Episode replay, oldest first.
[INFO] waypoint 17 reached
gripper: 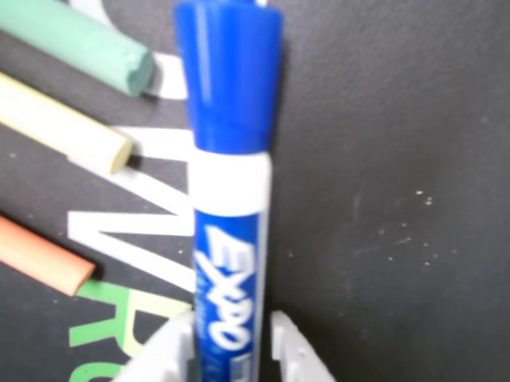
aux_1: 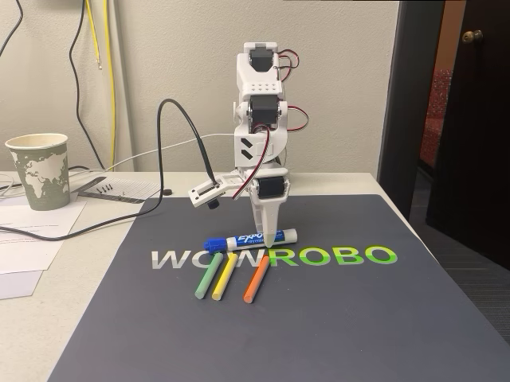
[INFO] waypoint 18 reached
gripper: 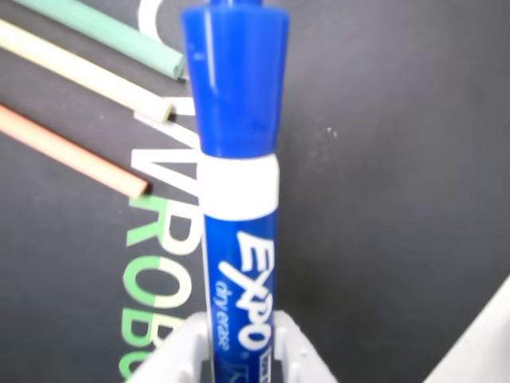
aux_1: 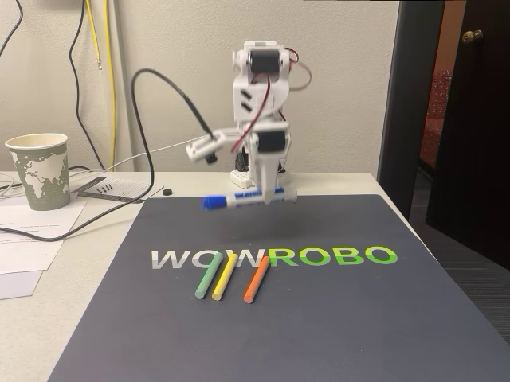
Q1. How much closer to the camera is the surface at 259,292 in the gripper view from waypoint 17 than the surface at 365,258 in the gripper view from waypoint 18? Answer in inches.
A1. 3.4 inches

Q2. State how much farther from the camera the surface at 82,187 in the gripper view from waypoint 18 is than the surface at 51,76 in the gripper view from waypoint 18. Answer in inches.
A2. approx. 0.9 inches

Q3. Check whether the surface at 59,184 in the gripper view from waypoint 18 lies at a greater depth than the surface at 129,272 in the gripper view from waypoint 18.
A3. no

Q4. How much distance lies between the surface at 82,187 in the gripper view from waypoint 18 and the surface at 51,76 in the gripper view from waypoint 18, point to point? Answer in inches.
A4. approx. 2.0 inches

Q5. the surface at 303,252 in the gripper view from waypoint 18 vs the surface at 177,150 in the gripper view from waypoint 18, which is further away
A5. the surface at 303,252 in the gripper view from waypoint 18

